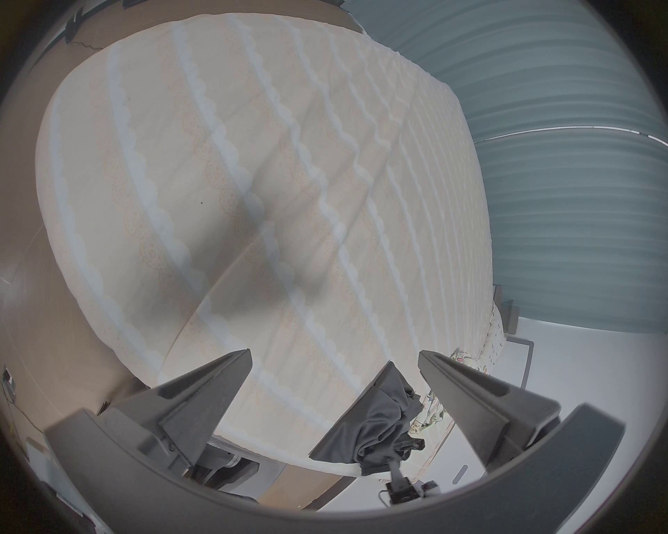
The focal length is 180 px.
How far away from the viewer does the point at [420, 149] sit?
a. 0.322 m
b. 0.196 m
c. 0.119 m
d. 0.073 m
a. 0.322 m
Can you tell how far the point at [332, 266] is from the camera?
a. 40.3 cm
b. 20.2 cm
b. 20.2 cm
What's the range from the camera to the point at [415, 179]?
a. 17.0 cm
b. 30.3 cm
b. 30.3 cm
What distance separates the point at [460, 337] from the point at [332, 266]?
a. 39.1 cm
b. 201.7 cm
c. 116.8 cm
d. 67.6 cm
d. 67.6 cm
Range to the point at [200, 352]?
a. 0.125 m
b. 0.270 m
a. 0.125 m
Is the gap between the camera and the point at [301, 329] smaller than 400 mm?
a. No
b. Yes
b. Yes
